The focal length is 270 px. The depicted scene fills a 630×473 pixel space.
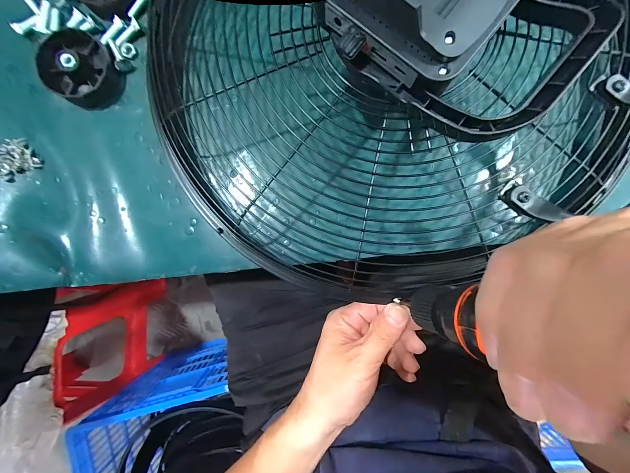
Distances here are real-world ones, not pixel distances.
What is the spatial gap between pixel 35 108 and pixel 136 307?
2.356ft

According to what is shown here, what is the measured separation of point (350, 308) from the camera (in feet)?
0.90

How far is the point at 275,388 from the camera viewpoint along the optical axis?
1.197 feet

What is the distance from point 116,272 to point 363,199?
27.3cm

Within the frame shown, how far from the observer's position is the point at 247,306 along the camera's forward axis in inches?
15.37

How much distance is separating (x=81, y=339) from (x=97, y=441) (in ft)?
1.64

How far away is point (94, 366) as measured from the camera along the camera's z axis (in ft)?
3.25

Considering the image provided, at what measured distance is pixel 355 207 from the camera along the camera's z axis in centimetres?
28.6

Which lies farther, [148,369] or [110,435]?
[148,369]

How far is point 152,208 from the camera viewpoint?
286 millimetres

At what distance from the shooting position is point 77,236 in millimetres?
300

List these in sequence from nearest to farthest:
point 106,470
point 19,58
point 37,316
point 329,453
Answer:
point 329,453 → point 19,58 → point 37,316 → point 106,470

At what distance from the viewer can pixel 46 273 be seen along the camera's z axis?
11.75 inches

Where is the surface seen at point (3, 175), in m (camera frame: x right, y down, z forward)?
(-0.340, -0.066, 0.299)

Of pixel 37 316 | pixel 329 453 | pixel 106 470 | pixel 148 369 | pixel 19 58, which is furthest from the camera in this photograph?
pixel 148 369

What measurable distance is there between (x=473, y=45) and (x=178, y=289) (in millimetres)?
1122

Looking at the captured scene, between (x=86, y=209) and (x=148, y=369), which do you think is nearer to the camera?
(x=86, y=209)

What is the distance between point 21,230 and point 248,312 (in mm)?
269

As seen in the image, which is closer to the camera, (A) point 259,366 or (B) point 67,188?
(B) point 67,188

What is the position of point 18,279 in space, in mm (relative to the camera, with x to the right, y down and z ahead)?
(-318, 46, 294)

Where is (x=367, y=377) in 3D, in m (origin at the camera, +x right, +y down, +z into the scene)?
(0.045, 0.122, 0.238)

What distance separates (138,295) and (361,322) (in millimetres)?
856

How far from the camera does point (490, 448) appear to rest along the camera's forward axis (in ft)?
0.82
